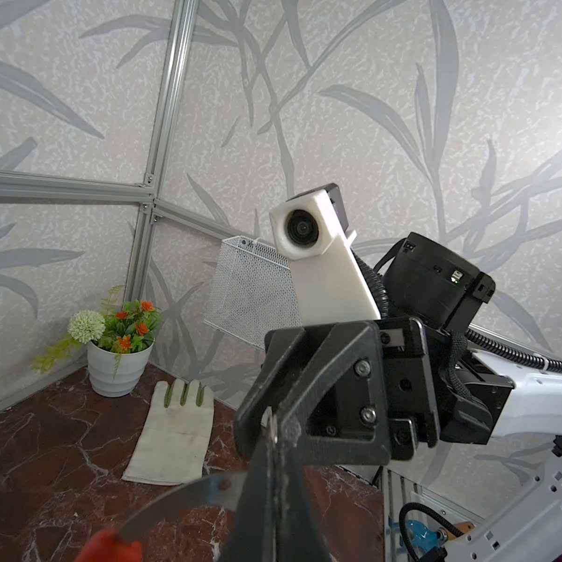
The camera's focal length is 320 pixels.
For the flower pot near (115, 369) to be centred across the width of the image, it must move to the right.
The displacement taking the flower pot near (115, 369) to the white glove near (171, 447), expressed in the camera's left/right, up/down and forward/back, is 0.12 meters to the right, 0.13 meters down and 0.03 meters back.
